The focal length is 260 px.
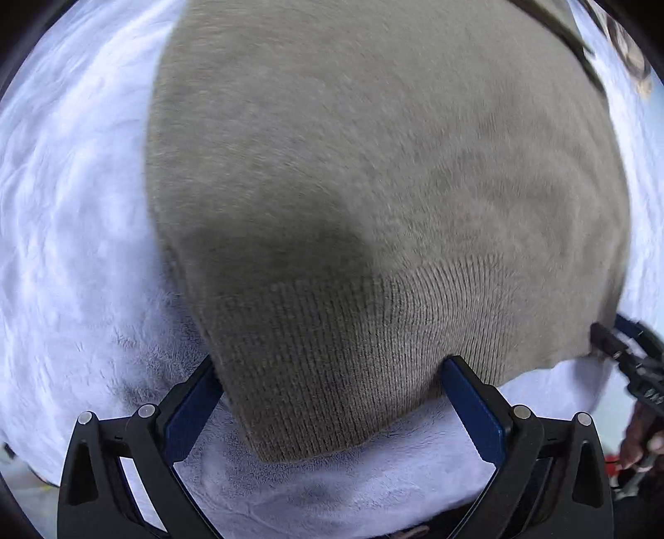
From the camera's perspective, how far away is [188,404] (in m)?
0.07

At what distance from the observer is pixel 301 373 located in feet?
0.28

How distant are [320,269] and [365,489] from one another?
0.14 m

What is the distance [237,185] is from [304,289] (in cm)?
4.2

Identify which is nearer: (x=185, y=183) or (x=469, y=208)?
(x=185, y=183)

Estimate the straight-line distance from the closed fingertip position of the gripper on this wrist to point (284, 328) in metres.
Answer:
0.06

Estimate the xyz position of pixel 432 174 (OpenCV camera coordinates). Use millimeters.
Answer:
(39, -44, 90)

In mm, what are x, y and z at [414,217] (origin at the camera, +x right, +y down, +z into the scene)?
(30, -24, 89)

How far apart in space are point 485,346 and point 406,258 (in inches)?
2.45

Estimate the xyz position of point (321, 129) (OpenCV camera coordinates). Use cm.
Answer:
(-0.5, -5.4, 7.9)

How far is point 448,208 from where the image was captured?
9.3cm

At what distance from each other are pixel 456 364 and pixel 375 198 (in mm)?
72

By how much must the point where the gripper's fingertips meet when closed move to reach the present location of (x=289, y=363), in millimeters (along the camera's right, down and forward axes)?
(-15, -8, -48)

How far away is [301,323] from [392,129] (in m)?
0.08

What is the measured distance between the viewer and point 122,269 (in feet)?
0.26

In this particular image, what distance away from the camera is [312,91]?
0.248 ft

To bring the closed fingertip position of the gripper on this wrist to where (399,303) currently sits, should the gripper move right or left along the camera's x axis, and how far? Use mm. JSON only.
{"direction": "right", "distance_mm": 24}

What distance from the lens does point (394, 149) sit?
85 mm

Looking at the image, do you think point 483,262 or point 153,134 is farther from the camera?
point 483,262

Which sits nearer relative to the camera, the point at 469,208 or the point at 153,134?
the point at 153,134

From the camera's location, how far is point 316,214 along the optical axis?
3.21 inches

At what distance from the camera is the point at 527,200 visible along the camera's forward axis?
0.11m

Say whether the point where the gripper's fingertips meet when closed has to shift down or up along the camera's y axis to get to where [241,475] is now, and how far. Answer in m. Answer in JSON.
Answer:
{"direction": "down", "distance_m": 0.069}

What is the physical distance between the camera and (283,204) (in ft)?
0.26

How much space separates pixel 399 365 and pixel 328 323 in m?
0.03
